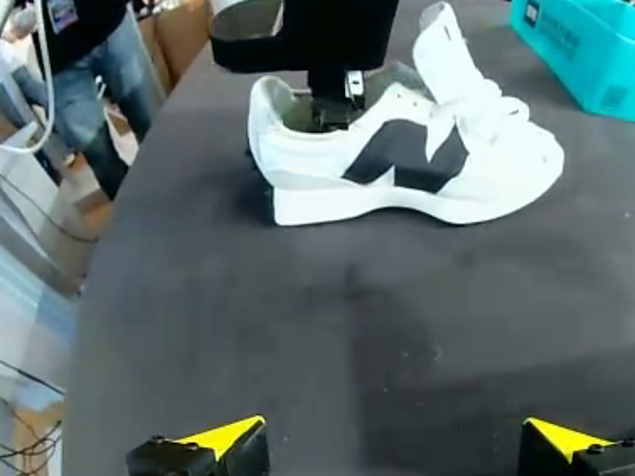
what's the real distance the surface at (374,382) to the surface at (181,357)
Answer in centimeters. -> approx 16 centimeters
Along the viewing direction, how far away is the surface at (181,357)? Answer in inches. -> About 11 inches.
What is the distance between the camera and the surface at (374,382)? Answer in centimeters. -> Estimated at 23 centimeters.
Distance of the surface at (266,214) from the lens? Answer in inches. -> The depth is 13 inches.
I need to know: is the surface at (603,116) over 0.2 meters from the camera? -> yes
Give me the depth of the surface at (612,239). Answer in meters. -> The surface at (612,239) sits about 0.26 meters away.
